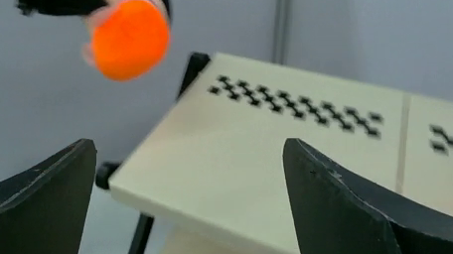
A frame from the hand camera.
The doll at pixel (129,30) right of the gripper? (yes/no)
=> No
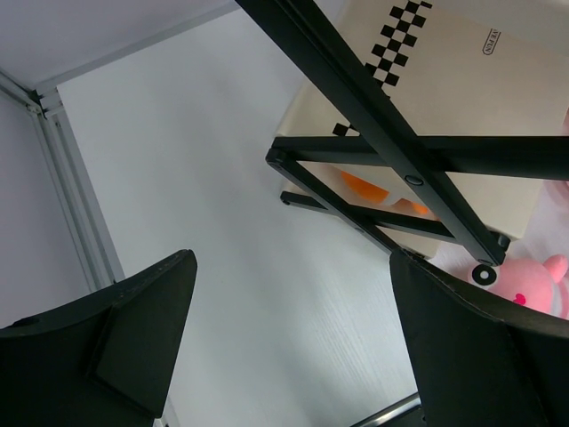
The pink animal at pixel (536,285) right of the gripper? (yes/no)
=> Yes
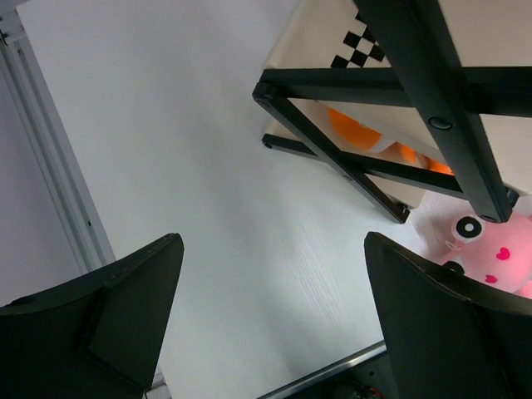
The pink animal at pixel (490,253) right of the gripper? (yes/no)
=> Yes
